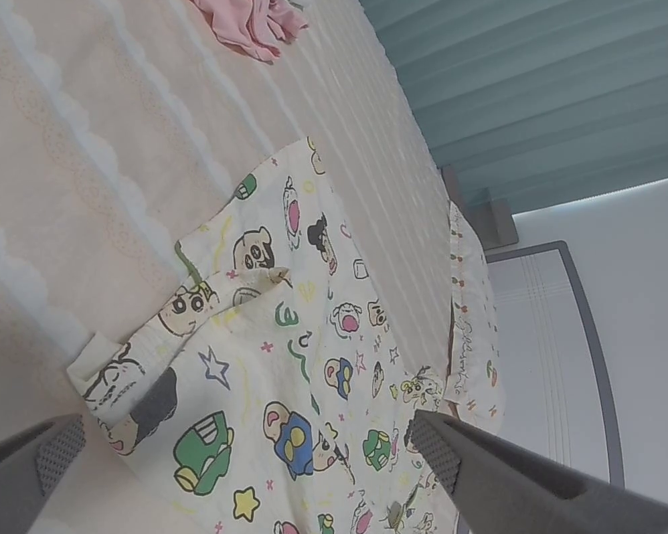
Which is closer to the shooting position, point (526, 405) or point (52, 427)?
point (52, 427)

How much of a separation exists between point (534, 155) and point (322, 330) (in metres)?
1.71

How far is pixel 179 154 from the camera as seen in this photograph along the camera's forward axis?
205 millimetres

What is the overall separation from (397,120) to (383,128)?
21.1 cm

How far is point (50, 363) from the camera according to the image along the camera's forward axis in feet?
0.37

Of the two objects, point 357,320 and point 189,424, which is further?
point 357,320

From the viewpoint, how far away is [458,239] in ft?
3.79

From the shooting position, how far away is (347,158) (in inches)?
18.86

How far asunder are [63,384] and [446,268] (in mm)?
995

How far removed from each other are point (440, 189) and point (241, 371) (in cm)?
123.1

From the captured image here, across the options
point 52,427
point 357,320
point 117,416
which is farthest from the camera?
point 357,320

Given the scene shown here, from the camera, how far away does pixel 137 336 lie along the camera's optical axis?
0.15m

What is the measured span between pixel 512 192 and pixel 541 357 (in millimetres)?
944

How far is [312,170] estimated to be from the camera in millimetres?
340

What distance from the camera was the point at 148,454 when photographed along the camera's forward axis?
5.21 inches

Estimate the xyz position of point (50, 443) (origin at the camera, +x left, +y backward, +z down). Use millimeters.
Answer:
(65, -60, 45)

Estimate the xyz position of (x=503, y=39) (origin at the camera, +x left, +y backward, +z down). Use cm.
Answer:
(-73.0, -121.8, -88.9)

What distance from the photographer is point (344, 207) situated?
0.42 metres

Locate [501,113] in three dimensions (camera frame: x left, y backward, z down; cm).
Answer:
(-78.2, -146.0, -66.7)

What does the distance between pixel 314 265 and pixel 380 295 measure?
0.589 feet

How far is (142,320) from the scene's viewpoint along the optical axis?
162 mm

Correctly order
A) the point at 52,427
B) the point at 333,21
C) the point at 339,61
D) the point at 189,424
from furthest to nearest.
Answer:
the point at 333,21 > the point at 339,61 > the point at 189,424 > the point at 52,427

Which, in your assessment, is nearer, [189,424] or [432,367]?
[189,424]
